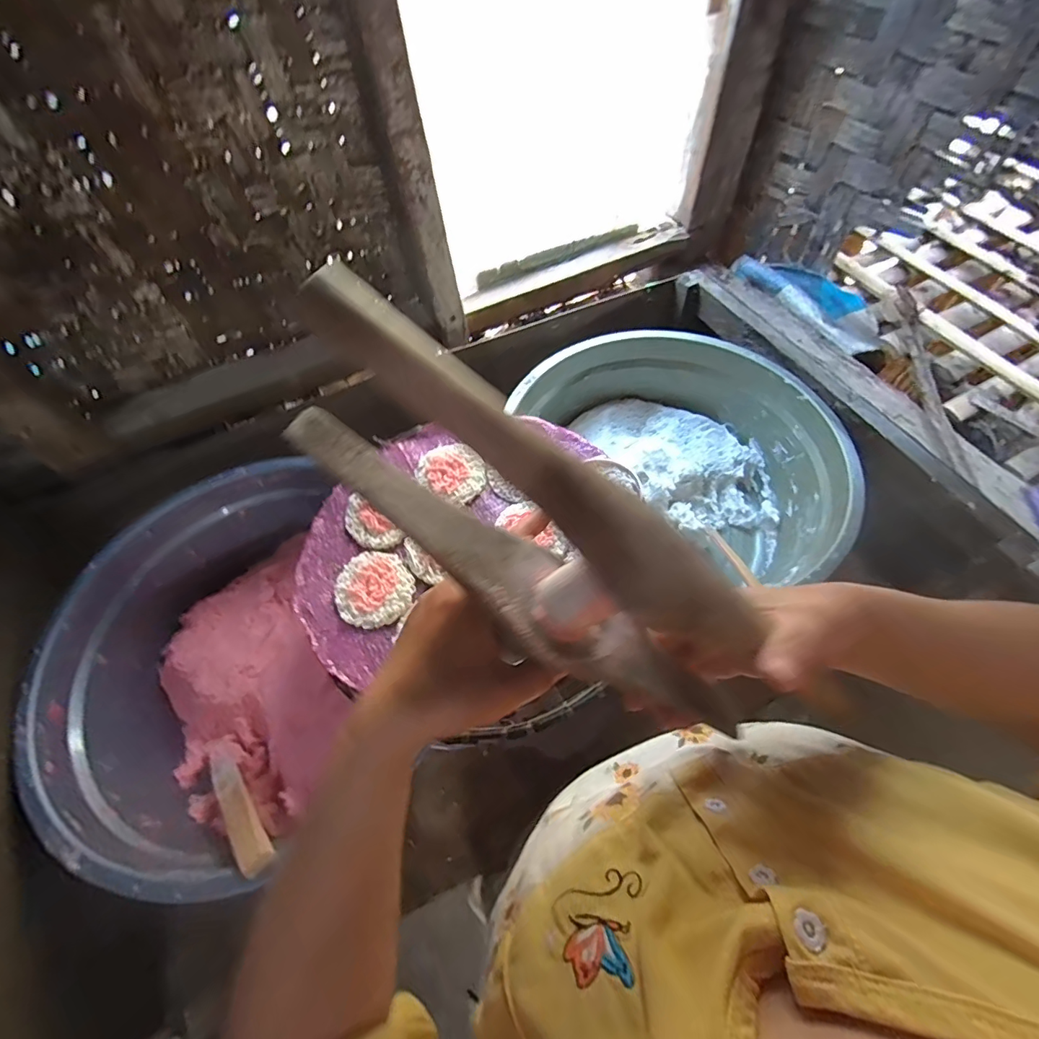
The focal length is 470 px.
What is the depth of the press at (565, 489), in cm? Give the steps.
Edge pixels: (319, 267), (753, 671)
True size ≈ 27.2 cm
Size in the image = sqrt((753 - 319)^2 + (671 - 267)^2) = 593 px
Depth = focal length * true size / size in the image = 470 * 27.2 / 593 = 21.6 cm
